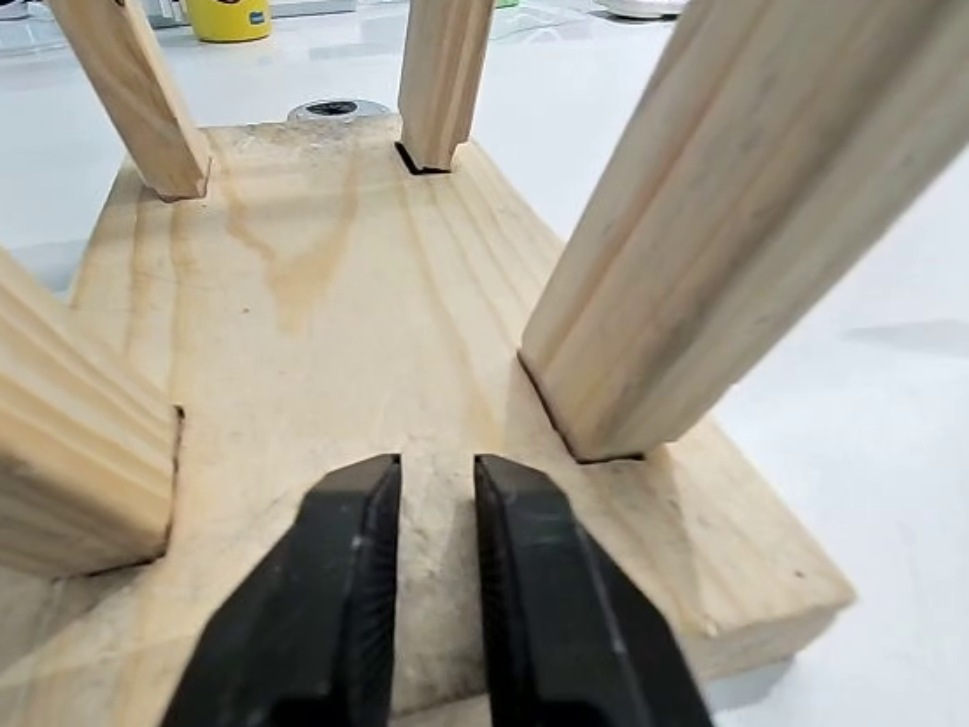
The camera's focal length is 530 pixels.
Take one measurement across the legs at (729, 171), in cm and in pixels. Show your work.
Real span ≈ 4.2 cm
Opposite edges: (645, 91), (840, 278)
Span in pixels = √((840 − 645)² + (278 − 91)²) = 270 px
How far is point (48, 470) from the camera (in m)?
0.070
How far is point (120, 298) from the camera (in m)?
0.149
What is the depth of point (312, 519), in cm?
7.2
